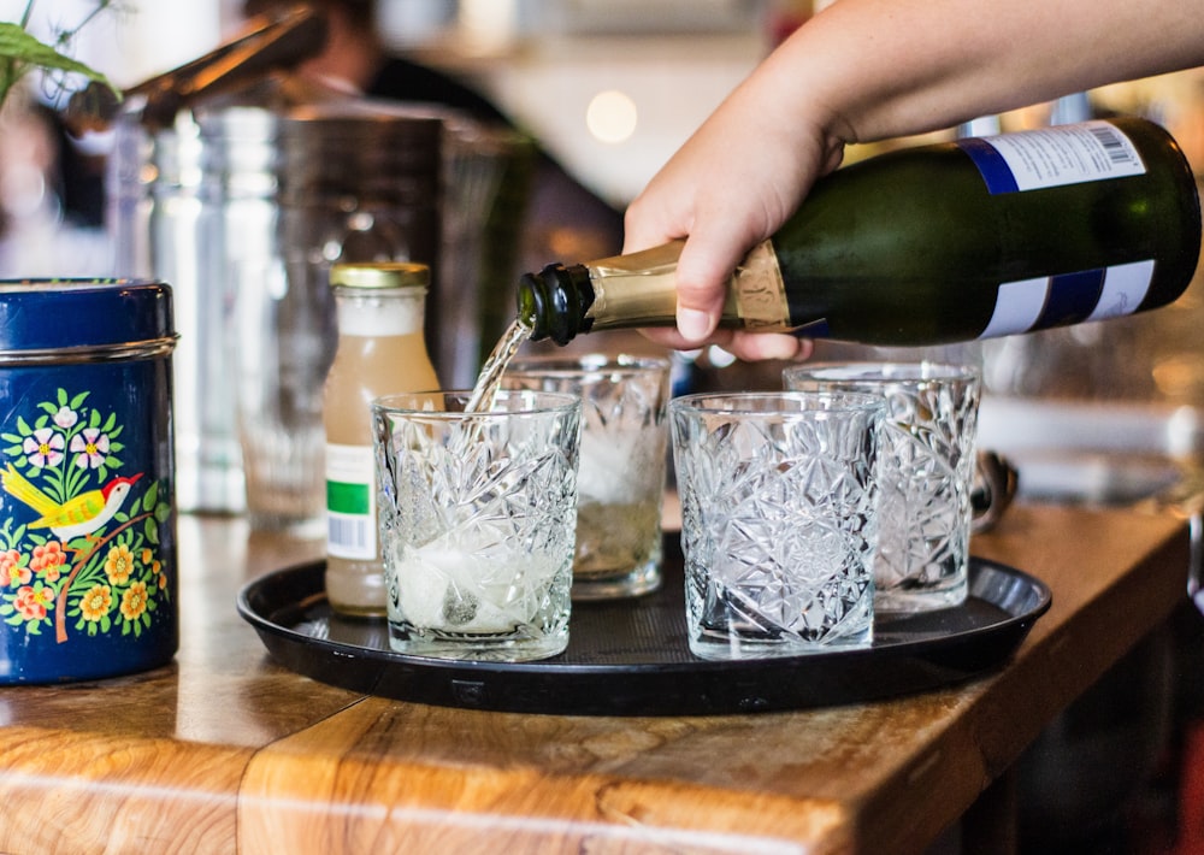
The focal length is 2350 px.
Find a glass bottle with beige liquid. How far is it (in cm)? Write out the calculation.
Location: (348, 414)
Edge pixels: (343, 612), (384, 263)
Size in the image = sqrt((384 - 343)^2 + (612 - 263)^2) = 351 px
True size ≈ 15.8 cm
Distance from the camera = focal length * true size / size in the image = 2350 * 15.8 / 351 = 105.8 cm
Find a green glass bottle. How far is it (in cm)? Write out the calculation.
Location: (932, 243)
Edge pixels: (523, 311), (1197, 205)
Size in the image = sqrt((1197 - 523)^2 + (311 - 205)^2) = 682 px
True size ≈ 31.8 cm
Distance from the camera = focal length * true size / size in the image = 2350 * 31.8 / 682 = 109.6 cm
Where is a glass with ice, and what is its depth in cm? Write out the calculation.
Location: (478, 522)
Edge pixels: (468, 394), (480, 659)
Size in the image = sqrt((480 - 468)^2 + (659 - 394)^2) = 265 px
True size ≈ 10.5 cm
Distance from the camera = focal length * true size / size in the image = 2350 * 10.5 / 265 = 93.1 cm
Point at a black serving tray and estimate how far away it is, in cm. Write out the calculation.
Location: (648, 654)
Edge pixels: (275, 654), (1015, 648)
Size in the image = sqrt((1015 - 275)^2 + (654 - 648)^2) = 740 px
True size ≈ 28.9 cm
Distance from the camera = focal length * true size / size in the image = 2350 * 28.9 / 740 = 91.8 cm
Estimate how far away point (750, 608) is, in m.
0.935
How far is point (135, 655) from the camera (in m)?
0.969
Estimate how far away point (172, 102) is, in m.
1.306
